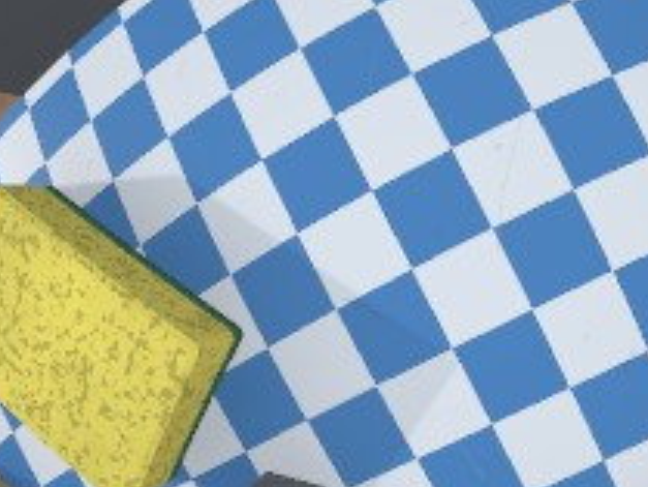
Is the sponge seen at (88,342) less than 100 mm away from where the picture was taken? True or false?
False
Is the surface at (575,224) less than 70 mm away from where the picture was taken? True or false?
False
Is the surface at (162,17) less than 90 mm away from where the picture was taken? True or false?
False
Is the surface at (525,317) less than 250 mm away from where the picture was taken? True or false?
True
